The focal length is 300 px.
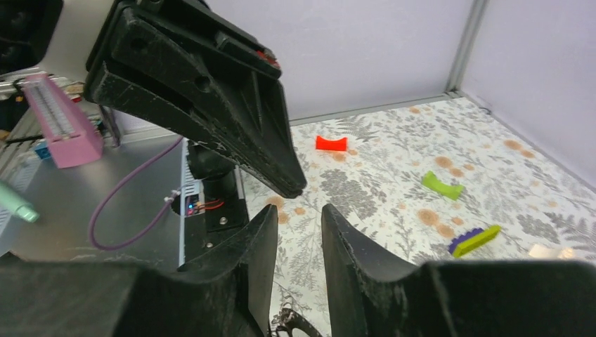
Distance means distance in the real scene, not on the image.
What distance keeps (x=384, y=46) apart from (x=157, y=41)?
0.828m

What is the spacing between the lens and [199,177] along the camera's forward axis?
21.50 inches

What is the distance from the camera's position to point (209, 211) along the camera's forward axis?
23.59 inches

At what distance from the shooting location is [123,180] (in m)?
0.670

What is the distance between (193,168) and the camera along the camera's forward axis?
0.537 metres

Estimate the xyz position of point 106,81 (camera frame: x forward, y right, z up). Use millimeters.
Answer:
(150, -97, 45)

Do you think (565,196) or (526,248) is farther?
(565,196)

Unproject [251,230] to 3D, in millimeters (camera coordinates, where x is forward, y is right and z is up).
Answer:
(105, -17, -20)

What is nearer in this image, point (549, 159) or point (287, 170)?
point (287, 170)

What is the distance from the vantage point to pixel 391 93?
0.965 metres

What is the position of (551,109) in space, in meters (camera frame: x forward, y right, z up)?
(0.710, 0.592, 0.149)

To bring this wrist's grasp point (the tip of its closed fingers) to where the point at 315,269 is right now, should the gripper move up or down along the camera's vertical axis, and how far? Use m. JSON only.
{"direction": "down", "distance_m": 0.147}

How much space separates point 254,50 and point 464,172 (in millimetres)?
630

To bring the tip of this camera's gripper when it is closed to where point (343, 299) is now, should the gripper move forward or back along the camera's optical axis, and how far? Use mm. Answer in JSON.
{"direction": "back", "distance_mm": 76}

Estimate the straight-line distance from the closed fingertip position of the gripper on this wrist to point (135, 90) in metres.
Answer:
0.104

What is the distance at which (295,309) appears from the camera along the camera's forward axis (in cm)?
46.5

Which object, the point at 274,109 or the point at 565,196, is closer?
the point at 274,109

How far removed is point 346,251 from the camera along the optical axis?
86 millimetres

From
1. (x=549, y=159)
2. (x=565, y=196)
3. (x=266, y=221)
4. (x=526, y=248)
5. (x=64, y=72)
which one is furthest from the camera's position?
(x=549, y=159)

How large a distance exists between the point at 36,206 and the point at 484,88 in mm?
1170

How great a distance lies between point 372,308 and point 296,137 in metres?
0.744

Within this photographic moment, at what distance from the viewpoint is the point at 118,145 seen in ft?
2.546

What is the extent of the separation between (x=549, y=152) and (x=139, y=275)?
925mm

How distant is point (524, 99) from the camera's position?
771mm

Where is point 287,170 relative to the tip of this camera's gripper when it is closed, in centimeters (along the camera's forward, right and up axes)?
(2.9, -0.7, 1.9)

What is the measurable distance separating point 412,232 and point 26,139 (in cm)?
99.4

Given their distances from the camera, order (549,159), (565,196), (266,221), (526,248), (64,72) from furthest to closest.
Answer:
(549,159) → (565,196) → (526,248) → (64,72) → (266,221)
